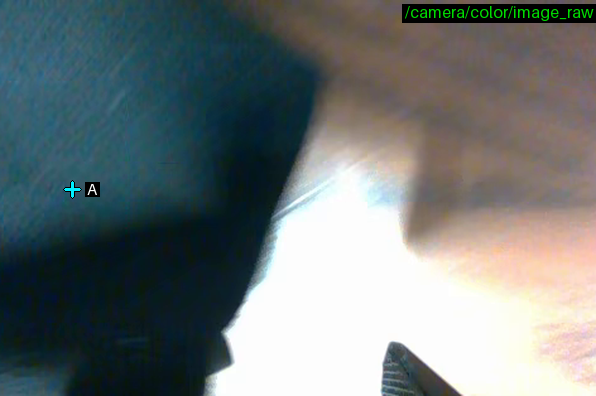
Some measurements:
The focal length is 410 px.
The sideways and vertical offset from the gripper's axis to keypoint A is 62 millimeters left and 31 millimeters up.
